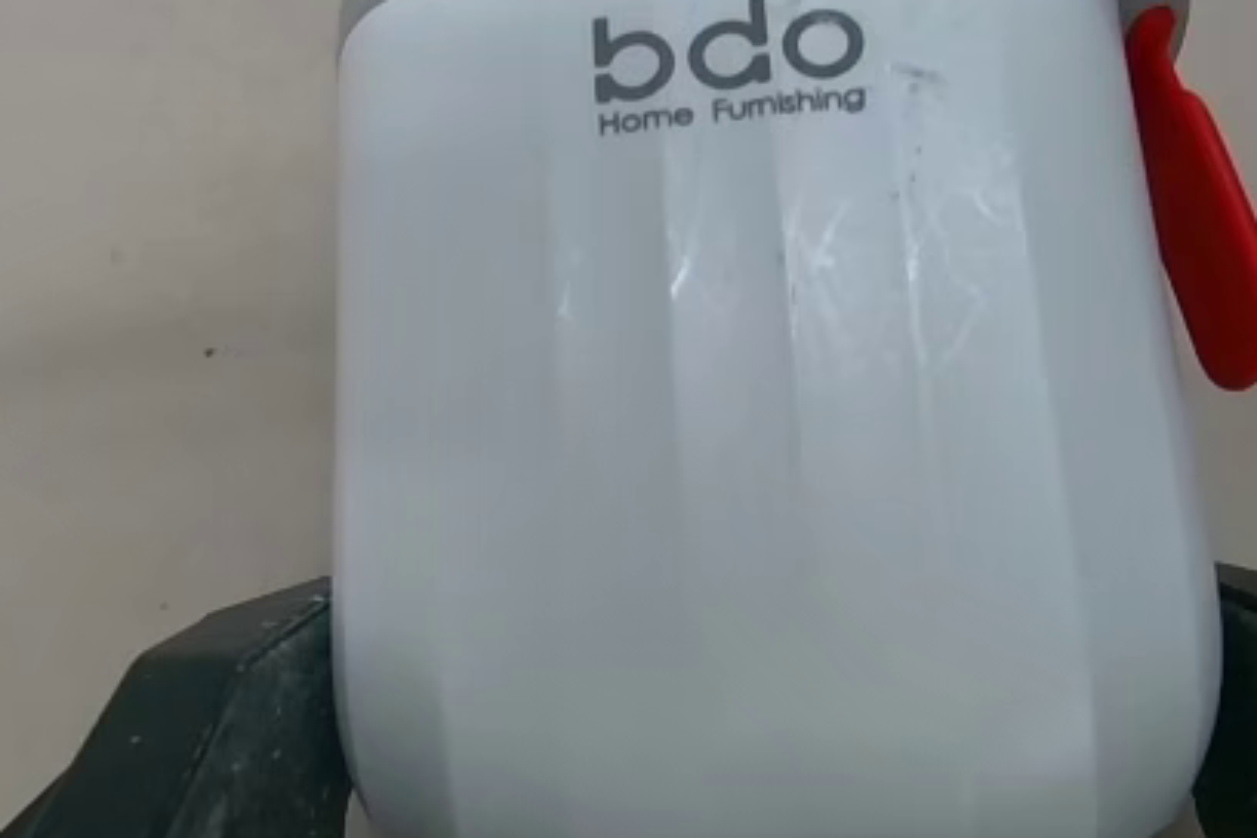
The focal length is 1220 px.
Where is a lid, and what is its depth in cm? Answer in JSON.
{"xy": [765, 466], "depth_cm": 7.6}
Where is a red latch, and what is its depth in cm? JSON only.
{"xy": [1206, 204], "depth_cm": 9.7}
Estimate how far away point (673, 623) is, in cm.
7.4
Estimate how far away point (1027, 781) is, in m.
0.07
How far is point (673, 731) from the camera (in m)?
0.07
